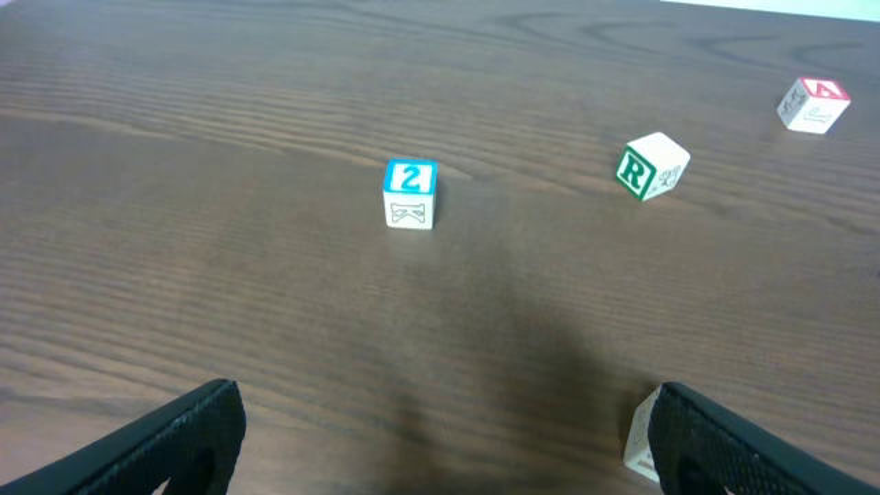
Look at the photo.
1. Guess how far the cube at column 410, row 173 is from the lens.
26.4 centimeters
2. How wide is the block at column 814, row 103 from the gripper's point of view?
4.0 centimeters
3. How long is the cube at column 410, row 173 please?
4.1 centimeters
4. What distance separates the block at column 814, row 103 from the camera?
33.8 centimeters
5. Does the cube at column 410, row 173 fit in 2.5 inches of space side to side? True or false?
true
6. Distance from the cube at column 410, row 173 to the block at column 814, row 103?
31.9 centimeters
